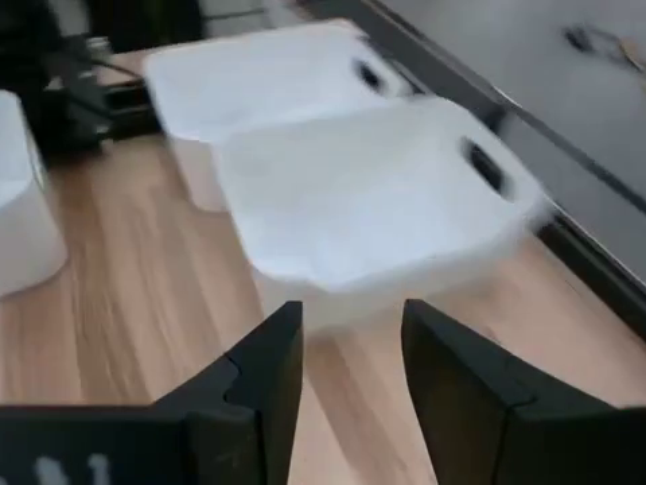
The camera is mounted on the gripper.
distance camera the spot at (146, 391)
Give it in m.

0.274

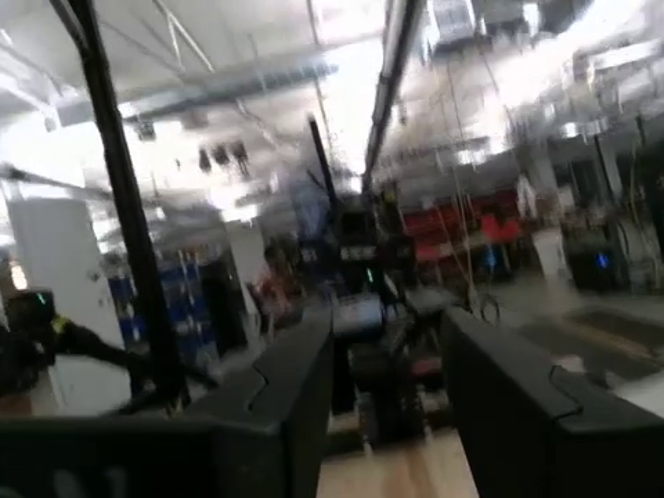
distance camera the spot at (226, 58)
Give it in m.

3.403

